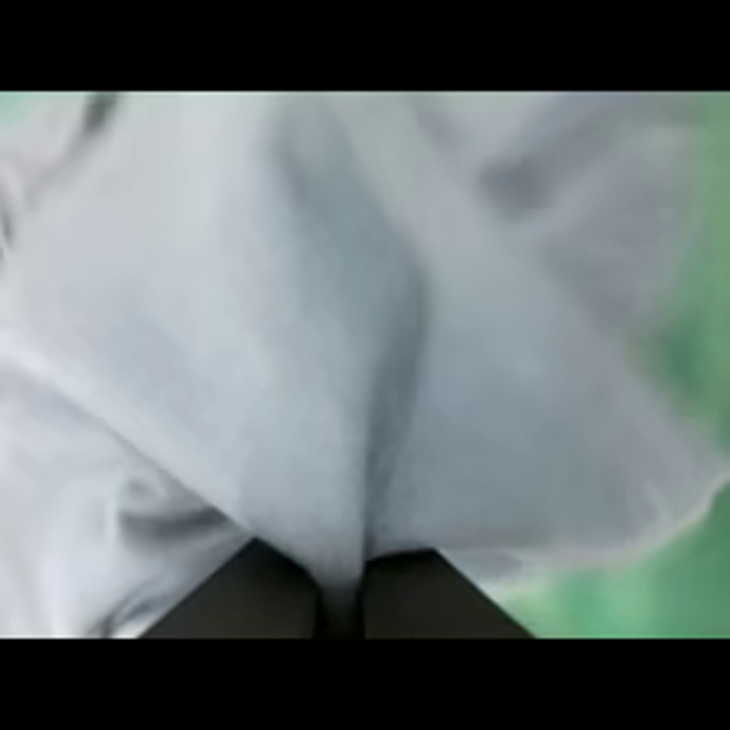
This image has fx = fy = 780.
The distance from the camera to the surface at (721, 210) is 217 millimetres.
